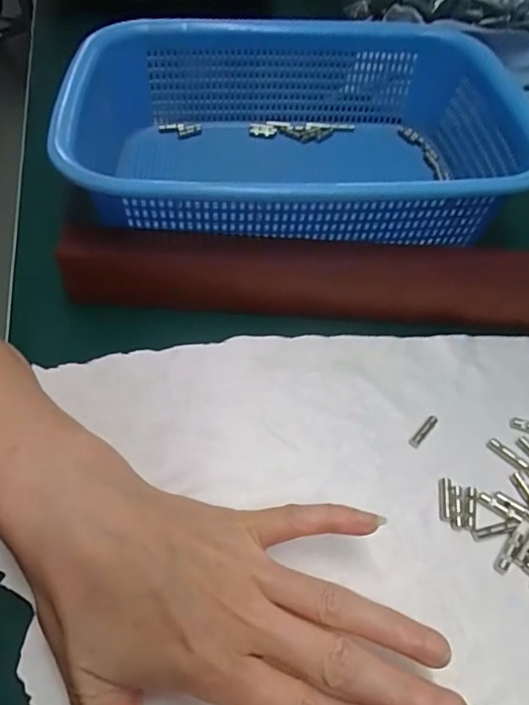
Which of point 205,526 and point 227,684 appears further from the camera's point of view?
point 205,526

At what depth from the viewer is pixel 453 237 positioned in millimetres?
301

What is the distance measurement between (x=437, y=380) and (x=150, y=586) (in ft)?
0.610

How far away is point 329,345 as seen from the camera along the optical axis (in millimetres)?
280

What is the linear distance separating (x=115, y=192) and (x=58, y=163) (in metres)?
0.031

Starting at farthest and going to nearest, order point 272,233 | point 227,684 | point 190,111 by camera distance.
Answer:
point 190,111
point 272,233
point 227,684

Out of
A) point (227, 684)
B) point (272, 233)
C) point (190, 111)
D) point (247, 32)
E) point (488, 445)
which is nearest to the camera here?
point (227, 684)

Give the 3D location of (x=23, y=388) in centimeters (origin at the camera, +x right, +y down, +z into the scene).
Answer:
(-10.9, 1.6, 21.1)

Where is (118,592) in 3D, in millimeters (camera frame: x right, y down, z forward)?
(-50, 82, 156)

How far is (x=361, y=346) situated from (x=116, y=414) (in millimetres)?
143

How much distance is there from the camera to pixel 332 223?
0.912 feet

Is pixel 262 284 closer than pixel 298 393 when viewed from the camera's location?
No

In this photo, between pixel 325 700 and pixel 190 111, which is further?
pixel 190 111

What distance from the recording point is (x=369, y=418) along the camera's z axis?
0.821ft

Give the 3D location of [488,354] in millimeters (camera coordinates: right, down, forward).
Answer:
(129, 2, 282)

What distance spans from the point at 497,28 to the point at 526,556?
47.3 centimetres

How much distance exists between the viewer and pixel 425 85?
0.389 metres

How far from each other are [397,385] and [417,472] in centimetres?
5.1

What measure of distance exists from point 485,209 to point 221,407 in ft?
0.619

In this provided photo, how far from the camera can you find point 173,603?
15.8 cm

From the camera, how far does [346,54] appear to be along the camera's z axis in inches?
15.02

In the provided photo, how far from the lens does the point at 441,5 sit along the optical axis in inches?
17.16

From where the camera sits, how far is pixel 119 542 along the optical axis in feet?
0.525
